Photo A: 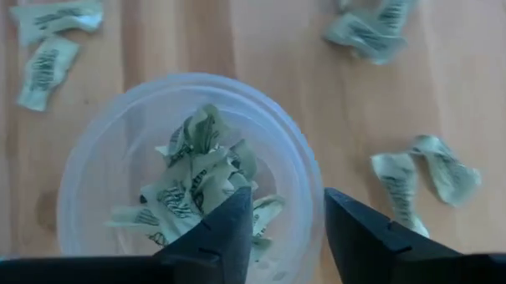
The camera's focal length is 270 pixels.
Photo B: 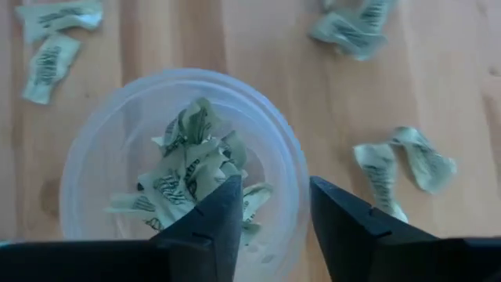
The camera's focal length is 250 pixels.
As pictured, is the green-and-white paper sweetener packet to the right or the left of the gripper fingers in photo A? left
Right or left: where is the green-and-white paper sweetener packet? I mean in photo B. left
